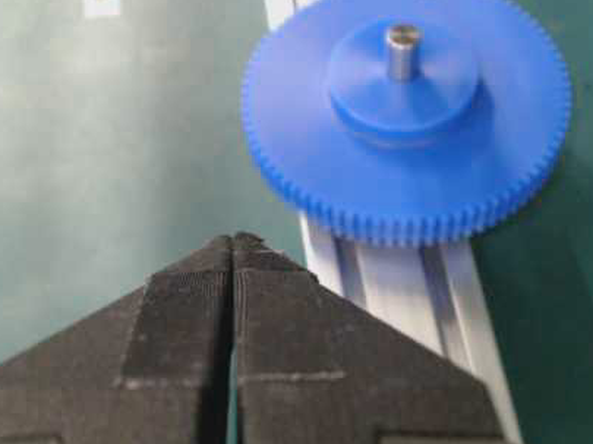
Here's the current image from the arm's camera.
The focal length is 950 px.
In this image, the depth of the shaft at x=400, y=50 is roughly 335 mm.
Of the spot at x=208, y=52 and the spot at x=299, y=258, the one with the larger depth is the spot at x=208, y=52.
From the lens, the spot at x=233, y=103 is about 431 mm away.
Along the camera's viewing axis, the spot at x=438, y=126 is 334 mm out.
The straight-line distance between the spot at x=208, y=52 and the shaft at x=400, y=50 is 140 mm.
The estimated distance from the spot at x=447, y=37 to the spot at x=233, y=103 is 113 mm.
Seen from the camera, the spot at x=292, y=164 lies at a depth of 342 mm.
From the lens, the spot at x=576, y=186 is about 391 mm away.
